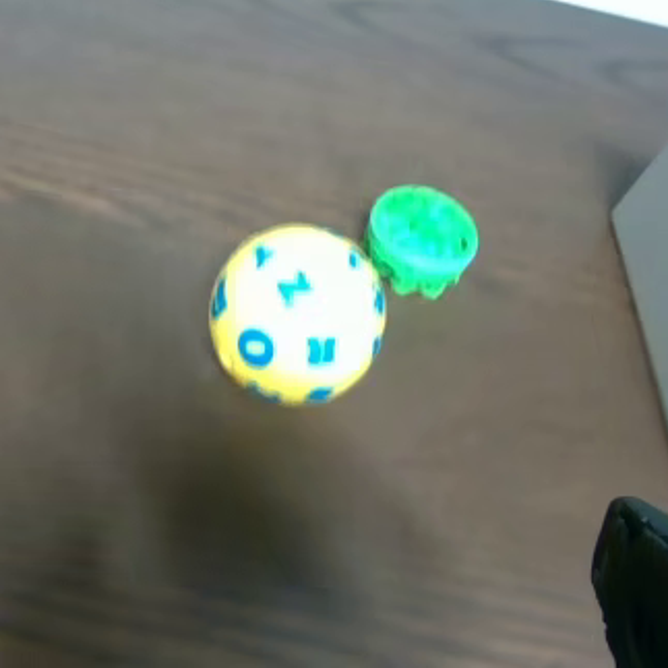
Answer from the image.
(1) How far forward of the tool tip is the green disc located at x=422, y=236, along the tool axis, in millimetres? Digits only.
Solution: 220
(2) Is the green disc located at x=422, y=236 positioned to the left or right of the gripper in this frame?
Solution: right
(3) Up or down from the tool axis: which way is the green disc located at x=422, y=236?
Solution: down
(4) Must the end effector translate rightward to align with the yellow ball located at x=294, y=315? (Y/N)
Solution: Y
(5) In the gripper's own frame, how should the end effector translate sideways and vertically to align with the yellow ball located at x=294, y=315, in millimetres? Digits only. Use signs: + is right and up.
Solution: 10, -31
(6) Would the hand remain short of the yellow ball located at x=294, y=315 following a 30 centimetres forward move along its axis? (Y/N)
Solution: N
